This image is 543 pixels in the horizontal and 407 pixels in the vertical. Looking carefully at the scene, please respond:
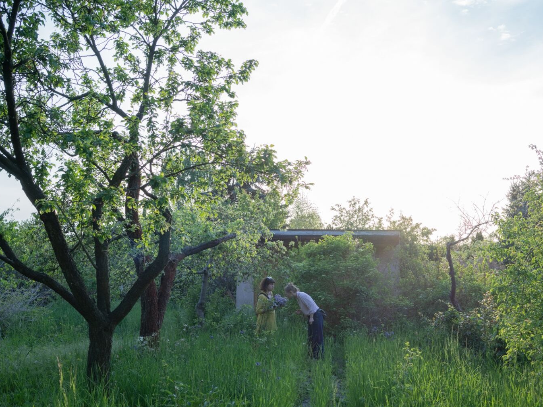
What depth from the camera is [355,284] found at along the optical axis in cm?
1374

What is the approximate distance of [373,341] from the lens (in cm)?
1015

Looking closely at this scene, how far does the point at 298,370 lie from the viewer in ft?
27.9

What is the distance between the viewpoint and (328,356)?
969 centimetres

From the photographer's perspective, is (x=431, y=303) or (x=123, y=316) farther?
(x=431, y=303)

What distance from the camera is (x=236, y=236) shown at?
10220mm

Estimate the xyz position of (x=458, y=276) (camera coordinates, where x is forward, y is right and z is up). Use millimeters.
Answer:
(14903, 5809, -2265)

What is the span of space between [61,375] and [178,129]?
13.0ft

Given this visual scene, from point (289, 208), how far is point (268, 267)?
28599mm

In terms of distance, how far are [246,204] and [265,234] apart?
1528 millimetres

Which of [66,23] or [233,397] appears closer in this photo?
[233,397]

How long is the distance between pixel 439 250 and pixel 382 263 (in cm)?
216

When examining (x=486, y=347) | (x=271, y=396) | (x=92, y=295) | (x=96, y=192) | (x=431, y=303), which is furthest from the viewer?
(x=92, y=295)

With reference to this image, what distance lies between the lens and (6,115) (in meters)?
8.58

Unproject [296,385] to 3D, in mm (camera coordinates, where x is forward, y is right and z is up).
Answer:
(7369, 377, -2744)

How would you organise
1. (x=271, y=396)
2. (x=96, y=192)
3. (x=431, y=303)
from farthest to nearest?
1. (x=431, y=303)
2. (x=96, y=192)
3. (x=271, y=396)

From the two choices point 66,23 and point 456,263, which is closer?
point 66,23

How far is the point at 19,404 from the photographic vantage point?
23.1ft

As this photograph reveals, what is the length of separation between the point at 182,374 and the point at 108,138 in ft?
11.9

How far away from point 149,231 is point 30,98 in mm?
2920

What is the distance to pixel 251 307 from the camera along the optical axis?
1546 centimetres

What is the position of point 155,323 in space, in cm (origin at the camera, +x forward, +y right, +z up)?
(1040, -242, -251)

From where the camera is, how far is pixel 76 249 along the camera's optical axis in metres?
9.18
